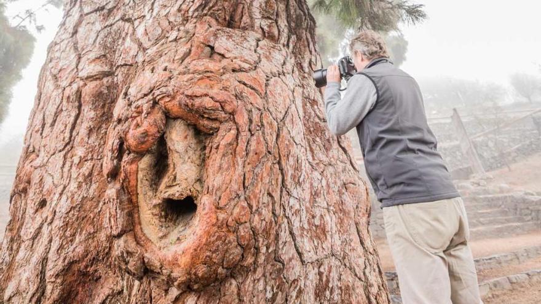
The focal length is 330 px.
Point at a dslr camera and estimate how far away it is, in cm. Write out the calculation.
Position in the image: (343, 69)
Endpoints: (314, 80), (354, 64)
Size in pixels = √((354 - 314)² + (80 - 64)²) = 43 px
True size ≈ 22.4 cm
Depth = focal length · true size / size in pixels = 330 · 22.4 / 43 = 171.9 cm
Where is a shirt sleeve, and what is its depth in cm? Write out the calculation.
Position in the image: (348, 103)
Endpoints: (329, 128), (369, 79)
Size in pixels = √((369 - 329)² + (128 - 79)²) = 63 px
True size ≈ 30.0 cm
Depth = focal length · true size / size in pixels = 330 · 30.0 / 63 = 157.1 cm
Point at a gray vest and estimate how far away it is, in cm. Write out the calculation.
Position in the image: (401, 141)
Endpoints: (379, 59), (417, 201)
Size in pixels = √((417 - 379)² + (201 - 59)²) = 147 px
True size ≈ 67.8 cm
Depth = focal length · true size / size in pixels = 330 · 67.8 / 147 = 152.2 cm
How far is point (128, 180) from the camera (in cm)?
140.5
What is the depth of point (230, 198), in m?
1.33
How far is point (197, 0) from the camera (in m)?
1.72
